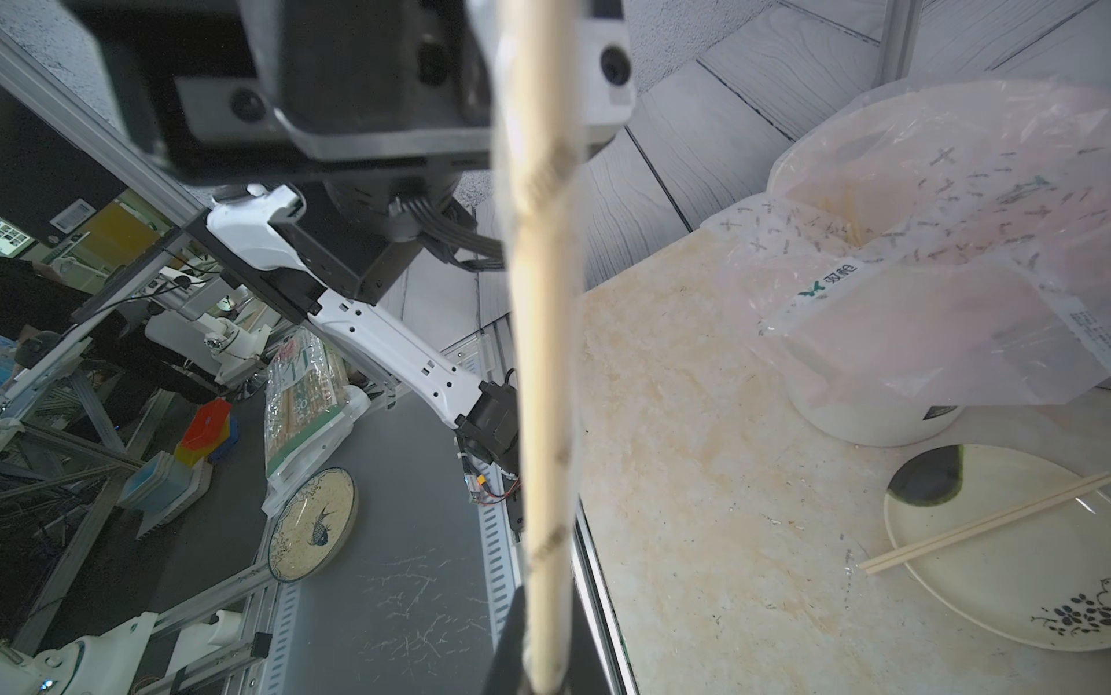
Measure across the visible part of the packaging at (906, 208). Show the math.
Actual size ≈ 23.5 cm
Edges: (906, 81), (906, 401)
Size in pixels = 401 − 81 = 320 px
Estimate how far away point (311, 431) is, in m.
0.674
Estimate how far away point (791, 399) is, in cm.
45.3
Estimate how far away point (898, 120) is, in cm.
30.7
